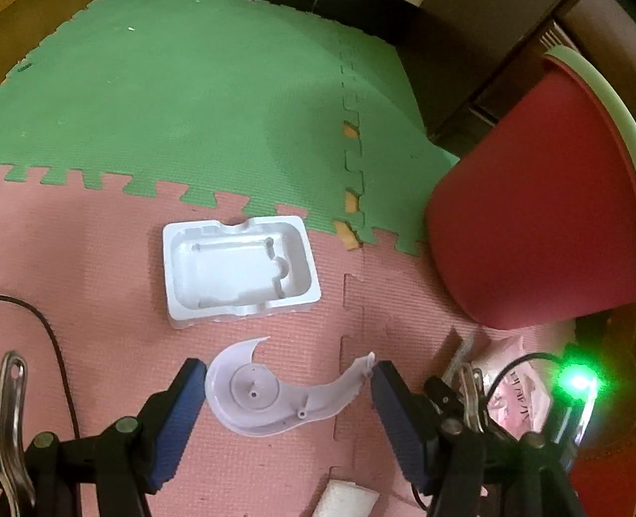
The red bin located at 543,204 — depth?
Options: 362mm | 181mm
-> 181mm
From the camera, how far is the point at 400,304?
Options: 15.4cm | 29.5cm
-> 29.5cm
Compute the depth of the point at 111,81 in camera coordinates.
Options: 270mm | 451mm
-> 270mm
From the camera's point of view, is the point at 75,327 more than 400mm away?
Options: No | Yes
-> No
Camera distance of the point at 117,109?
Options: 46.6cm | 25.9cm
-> 25.9cm
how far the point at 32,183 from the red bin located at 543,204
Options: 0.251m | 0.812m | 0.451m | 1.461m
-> 0.451m
